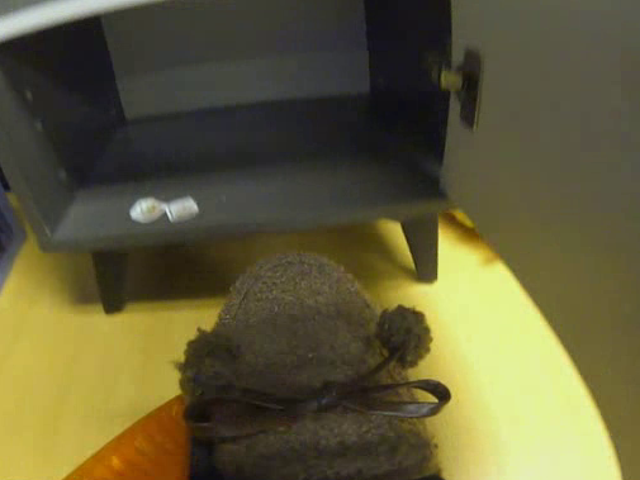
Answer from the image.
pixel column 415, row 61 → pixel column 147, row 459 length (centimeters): 38.1
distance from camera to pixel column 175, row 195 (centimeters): 31.4
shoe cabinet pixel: column 216, row 0
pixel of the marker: No marker in view.
